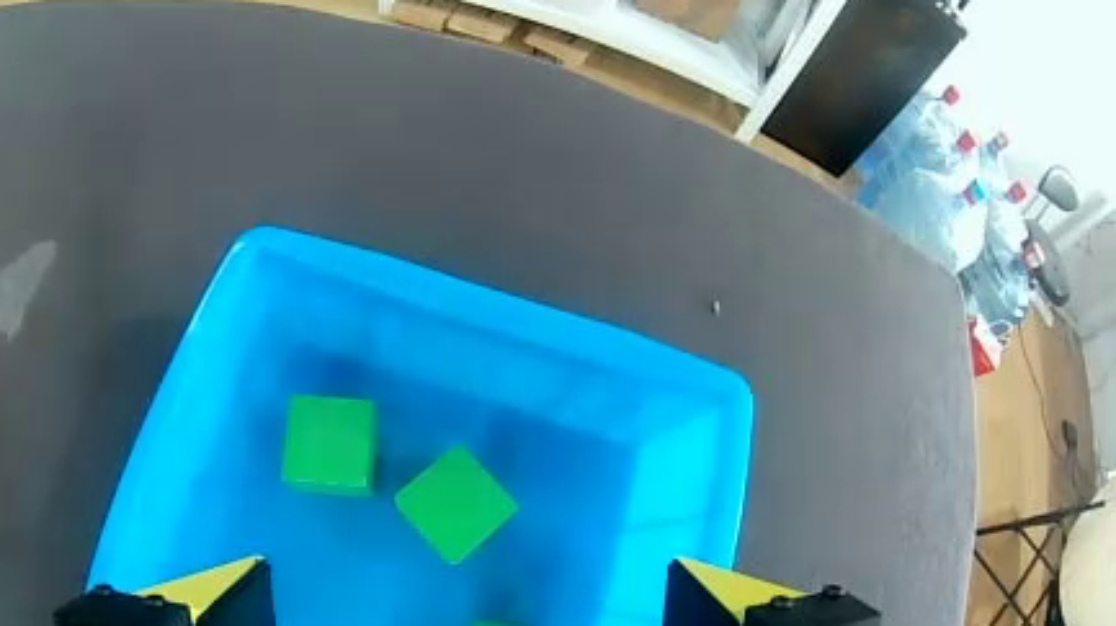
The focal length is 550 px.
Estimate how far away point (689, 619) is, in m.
0.092
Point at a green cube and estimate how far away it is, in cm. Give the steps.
Position in the image: (331, 441)
Opposite edges: (327, 493), (334, 398)
Size in pixels = sqrt((334 - 327)^2 + (493 - 398)^2) = 95 px
Physical size ≈ 3.2 cm
Distance from the camera = focal length * physical size / size in pixels = 550 * 3.2 / 95 = 18.5 cm
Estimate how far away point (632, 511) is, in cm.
19.8
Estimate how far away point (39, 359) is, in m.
0.200
